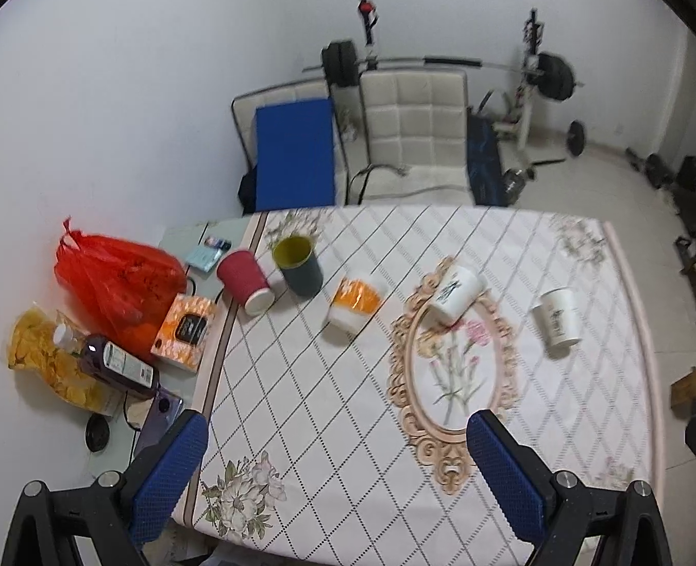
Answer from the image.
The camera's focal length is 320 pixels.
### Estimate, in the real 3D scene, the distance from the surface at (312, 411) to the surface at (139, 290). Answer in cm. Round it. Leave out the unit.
41

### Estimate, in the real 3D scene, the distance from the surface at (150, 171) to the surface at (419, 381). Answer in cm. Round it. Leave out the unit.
85

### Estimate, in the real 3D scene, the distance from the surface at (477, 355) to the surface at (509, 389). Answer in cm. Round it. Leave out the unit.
8

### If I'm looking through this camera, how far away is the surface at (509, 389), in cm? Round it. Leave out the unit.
45

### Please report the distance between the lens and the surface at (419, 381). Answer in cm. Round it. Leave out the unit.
48

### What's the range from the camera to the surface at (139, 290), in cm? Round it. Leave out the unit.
53

